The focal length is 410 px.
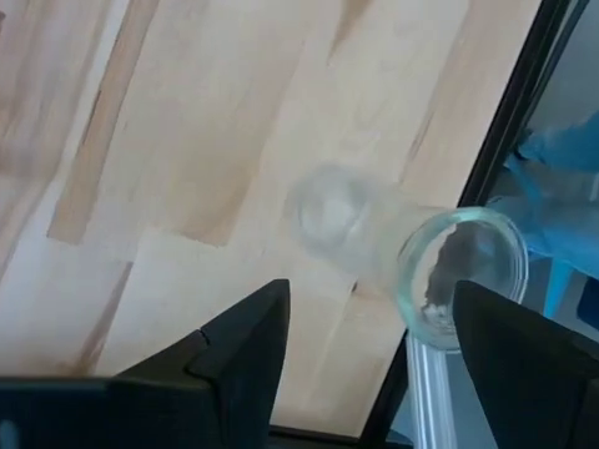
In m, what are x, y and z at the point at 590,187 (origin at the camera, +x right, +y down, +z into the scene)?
(0.956, -0.122, 1.229)

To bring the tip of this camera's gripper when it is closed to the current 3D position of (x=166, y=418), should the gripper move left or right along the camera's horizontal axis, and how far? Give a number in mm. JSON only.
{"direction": "left", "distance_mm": 36}

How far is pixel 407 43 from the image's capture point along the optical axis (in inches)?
9.69

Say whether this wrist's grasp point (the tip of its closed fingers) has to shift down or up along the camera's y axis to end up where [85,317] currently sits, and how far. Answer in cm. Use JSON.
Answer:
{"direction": "down", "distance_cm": 3.2}

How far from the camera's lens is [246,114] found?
0.233 m

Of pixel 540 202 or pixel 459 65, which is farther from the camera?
pixel 540 202

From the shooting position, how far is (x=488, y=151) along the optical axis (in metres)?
0.274

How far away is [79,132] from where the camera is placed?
217 mm

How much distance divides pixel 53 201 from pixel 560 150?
1074mm

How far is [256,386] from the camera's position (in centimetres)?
7.7

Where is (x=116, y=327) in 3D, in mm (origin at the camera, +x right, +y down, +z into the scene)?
(-103, 59, 240)

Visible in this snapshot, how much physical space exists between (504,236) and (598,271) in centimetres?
77.3

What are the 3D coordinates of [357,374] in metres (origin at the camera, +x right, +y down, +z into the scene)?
(0.042, 0.107, 0.285)

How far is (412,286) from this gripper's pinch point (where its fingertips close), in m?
0.015

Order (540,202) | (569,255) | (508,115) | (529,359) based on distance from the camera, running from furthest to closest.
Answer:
(540,202) > (569,255) > (508,115) > (529,359)

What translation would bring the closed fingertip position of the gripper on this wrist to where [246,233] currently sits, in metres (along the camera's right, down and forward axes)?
(-0.052, -0.014, 0.139)

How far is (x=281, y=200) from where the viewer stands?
0.812 ft

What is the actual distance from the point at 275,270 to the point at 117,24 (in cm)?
15.5

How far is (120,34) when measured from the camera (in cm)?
21.2

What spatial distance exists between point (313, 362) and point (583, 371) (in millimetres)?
231

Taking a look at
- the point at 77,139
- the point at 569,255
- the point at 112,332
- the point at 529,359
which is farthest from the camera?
the point at 569,255

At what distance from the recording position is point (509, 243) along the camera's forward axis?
0.390 ft

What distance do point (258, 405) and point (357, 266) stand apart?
0.194 meters

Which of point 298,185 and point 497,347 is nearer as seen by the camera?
point 497,347

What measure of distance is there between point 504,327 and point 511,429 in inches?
0.79

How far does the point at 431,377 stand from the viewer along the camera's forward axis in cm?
25.9

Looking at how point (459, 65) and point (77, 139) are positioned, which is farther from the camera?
point (459, 65)
